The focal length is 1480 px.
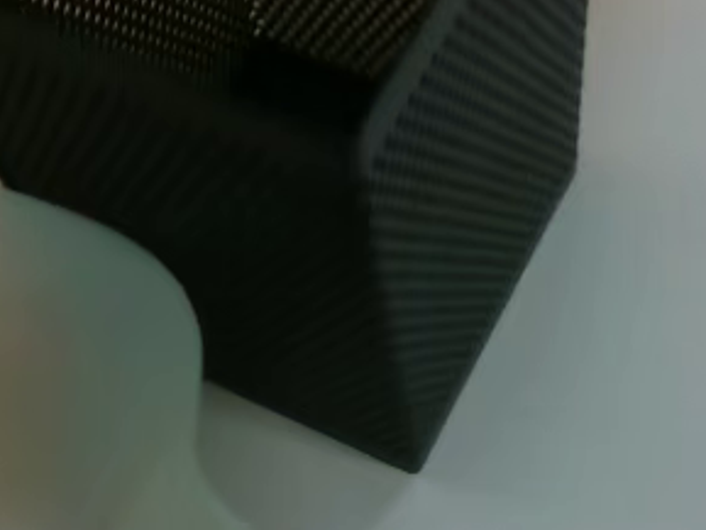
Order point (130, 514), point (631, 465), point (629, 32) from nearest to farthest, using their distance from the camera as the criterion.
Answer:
point (130, 514)
point (631, 465)
point (629, 32)

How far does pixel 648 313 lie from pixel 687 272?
0.038ft

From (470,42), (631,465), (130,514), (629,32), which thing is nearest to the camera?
(470,42)

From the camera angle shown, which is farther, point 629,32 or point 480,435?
point 629,32

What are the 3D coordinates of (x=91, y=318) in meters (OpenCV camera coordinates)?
(-0.040, 0.008, 0.228)

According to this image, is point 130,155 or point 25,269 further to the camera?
point 25,269

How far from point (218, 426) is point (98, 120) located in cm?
9.2

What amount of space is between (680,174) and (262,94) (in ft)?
0.276

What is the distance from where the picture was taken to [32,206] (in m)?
0.230

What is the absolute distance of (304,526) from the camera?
26.1 centimetres

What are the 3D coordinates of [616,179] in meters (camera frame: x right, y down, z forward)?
(0.051, -0.017, 0.289)

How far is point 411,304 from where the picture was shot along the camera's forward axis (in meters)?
0.215

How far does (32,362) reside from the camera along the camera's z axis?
0.237 meters

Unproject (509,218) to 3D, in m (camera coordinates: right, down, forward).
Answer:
(0.026, -0.008, 0.251)

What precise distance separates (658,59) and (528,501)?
0.098 m

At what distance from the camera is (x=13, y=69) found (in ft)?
0.637

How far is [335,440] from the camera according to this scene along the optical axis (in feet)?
0.881

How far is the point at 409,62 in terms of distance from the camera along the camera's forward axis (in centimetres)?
17.4

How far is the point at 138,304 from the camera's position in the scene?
22.5 cm

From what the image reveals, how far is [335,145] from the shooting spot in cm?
17.0

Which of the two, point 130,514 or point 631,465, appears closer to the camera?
point 130,514

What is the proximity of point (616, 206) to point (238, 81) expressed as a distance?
0.080 meters

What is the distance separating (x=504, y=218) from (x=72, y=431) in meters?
0.079
